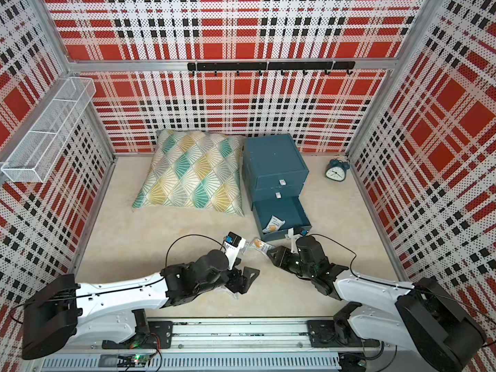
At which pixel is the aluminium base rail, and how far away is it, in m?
(275, 348), 0.732 m
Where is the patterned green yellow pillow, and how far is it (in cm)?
(191, 169), 96.2 cm
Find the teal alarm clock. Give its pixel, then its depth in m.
(336, 169), 1.098 m
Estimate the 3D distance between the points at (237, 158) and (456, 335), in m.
0.821
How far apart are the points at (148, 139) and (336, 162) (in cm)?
87.9
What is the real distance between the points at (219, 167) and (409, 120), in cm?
70.0
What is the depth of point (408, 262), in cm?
90.3
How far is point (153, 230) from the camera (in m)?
0.979
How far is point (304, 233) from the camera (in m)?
0.818
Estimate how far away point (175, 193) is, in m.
0.939
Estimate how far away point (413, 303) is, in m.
0.441
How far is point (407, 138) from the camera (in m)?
0.905
